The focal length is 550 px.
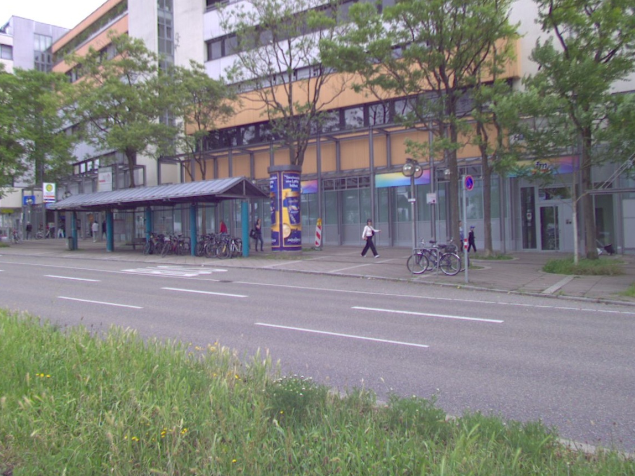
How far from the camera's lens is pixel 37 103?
122 feet

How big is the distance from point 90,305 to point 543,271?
14.5 meters

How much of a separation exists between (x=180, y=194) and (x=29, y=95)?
737 inches

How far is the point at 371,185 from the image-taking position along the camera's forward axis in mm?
29812

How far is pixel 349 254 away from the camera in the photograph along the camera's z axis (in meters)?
27.8

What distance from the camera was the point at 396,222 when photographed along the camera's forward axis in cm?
3182

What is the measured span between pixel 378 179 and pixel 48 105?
68.7 feet

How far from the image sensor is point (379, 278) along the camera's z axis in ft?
57.7

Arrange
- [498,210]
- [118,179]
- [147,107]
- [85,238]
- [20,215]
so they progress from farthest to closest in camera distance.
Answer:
1. [20,215]
2. [85,238]
3. [118,179]
4. [147,107]
5. [498,210]

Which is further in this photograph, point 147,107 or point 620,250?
point 147,107

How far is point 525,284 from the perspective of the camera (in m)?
15.4

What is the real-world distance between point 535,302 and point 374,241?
17099mm

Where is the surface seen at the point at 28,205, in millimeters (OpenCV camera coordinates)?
(-29244, -3165, 54089)

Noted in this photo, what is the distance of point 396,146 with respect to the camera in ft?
104

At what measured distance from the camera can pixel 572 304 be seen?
12420mm

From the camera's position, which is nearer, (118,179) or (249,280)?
(249,280)

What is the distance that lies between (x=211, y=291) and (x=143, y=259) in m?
13.7

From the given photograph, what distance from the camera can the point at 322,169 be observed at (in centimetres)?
3431

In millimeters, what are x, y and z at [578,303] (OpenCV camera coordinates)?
(5700, 1386, 12532)

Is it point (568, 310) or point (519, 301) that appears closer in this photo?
point (568, 310)

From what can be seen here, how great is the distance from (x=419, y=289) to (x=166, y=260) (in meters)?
14.8

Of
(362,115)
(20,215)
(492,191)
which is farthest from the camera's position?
(20,215)

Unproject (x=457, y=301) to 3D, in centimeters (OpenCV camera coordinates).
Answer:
(324, 143, 1313)
